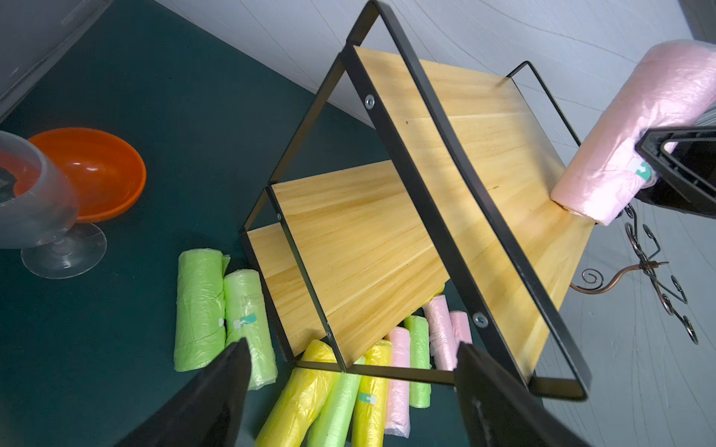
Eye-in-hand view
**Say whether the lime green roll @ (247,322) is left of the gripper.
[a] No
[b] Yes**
[b] Yes

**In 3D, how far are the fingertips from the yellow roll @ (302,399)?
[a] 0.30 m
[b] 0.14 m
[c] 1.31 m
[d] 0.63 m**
[a] 0.30 m

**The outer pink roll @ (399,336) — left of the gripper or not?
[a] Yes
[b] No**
[b] No

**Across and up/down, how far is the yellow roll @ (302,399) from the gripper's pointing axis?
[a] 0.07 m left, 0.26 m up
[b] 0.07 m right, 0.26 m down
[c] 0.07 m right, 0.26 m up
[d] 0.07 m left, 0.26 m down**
[d] 0.07 m left, 0.26 m down

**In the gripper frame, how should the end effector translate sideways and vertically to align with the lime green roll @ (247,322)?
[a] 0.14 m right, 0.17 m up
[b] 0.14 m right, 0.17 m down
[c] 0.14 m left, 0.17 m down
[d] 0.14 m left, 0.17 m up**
[c] 0.14 m left, 0.17 m down

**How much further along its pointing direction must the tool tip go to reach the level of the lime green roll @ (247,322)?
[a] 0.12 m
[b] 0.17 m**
[b] 0.17 m

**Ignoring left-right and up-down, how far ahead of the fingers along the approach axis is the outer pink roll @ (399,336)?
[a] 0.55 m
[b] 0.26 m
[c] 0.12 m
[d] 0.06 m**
[b] 0.26 m

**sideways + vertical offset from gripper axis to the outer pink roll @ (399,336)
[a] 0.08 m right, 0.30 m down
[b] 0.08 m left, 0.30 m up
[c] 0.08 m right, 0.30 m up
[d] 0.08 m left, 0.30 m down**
[a] 0.08 m right, 0.30 m down

